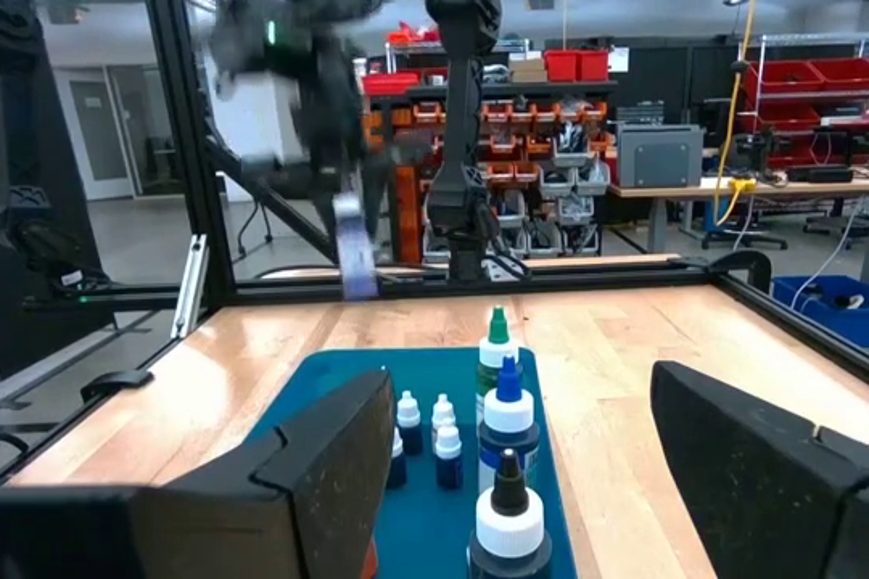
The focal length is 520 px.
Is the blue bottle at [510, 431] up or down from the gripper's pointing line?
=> down
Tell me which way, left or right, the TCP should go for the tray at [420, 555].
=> left
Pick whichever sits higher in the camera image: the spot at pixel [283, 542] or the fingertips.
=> the fingertips
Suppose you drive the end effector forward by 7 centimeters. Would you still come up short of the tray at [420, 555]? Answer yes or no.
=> yes
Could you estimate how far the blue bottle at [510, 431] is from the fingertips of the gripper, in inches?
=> 7.1
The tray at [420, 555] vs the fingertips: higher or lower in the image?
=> lower
